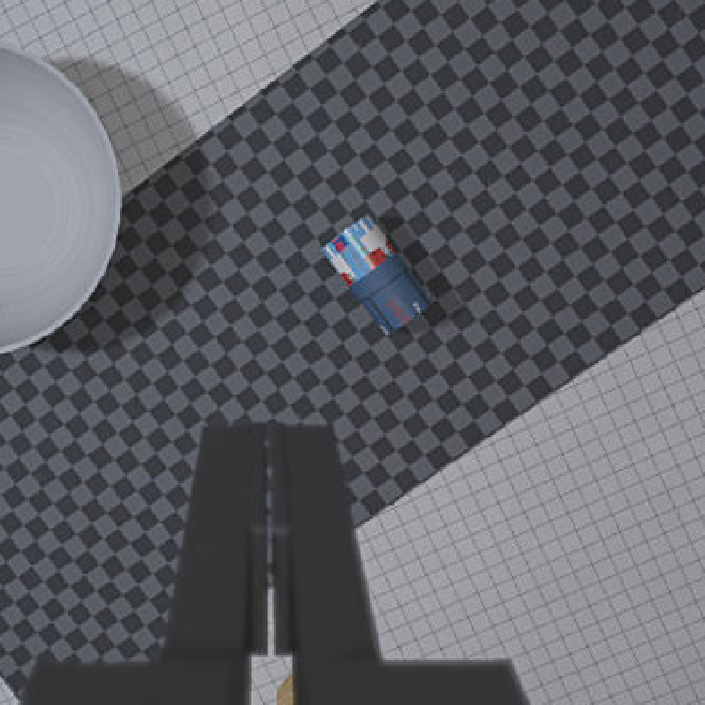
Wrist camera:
**Please tell me how far I should go up or down in the gripper's own frame to center on pixel [648, 532]. Roughly is fine.**
0.19 meters down.

**gripper pushed 0.1 meters where it points... still short of the battery?**
Yep.

**quick check: the battery left or right of the tool tip**
Right.

**How far does the arm still need to advance before the fingertips are even with pixel [648, 532]? Roughly is fine.**
0.26 meters.

**quick check: pixel [648, 532] left or right of the tool tip**
Right.

